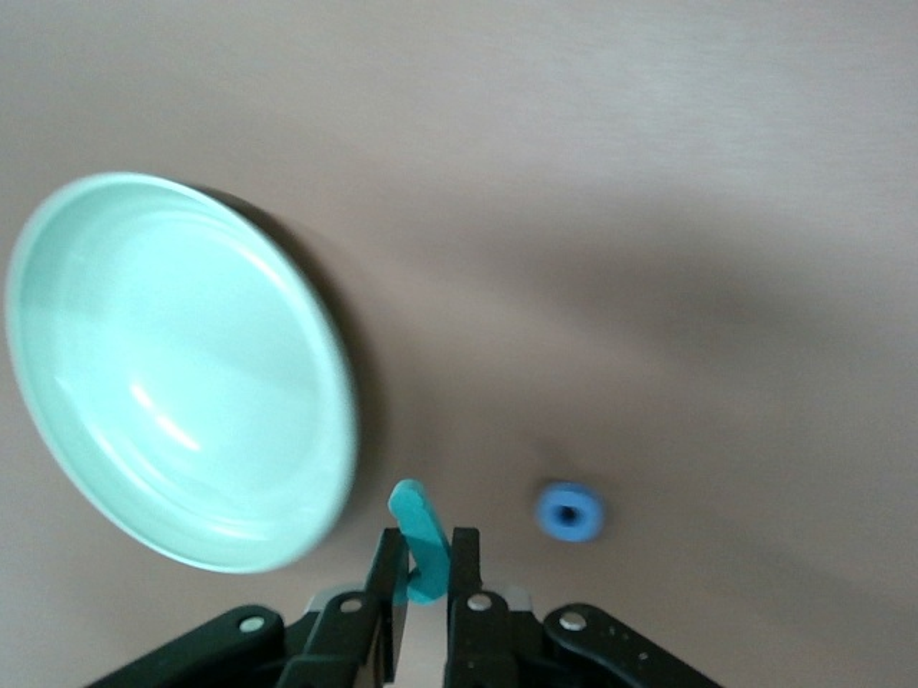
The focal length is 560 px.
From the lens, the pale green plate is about 28 centimetres away.
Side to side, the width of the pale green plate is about 20 centimetres.
